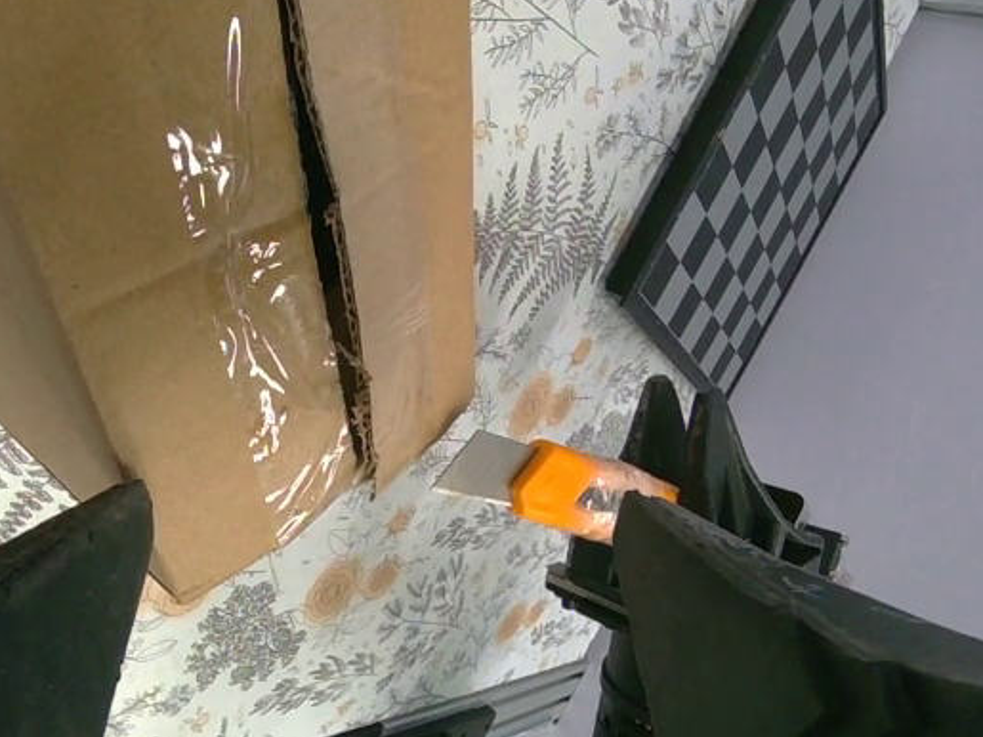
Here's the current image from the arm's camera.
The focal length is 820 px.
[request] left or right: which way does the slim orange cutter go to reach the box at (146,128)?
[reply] Left
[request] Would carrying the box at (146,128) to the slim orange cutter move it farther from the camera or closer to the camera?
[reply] Farther
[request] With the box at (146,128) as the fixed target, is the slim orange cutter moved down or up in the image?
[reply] Up
